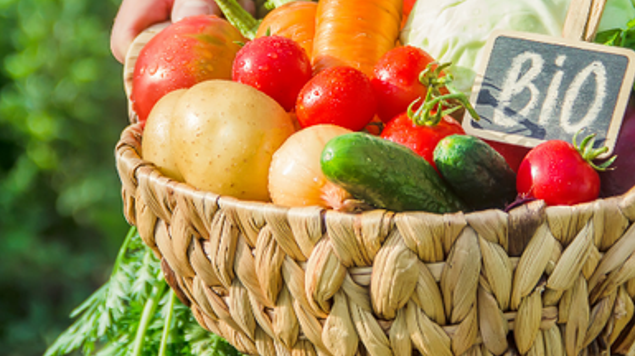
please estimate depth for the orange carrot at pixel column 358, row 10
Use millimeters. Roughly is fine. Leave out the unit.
709
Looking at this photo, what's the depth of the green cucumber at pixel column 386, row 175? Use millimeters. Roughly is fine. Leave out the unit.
570
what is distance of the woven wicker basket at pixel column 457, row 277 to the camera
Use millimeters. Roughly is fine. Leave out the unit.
551
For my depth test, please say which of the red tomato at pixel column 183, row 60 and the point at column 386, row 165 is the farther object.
red tomato at pixel column 183, row 60
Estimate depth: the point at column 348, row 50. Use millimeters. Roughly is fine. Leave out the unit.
702
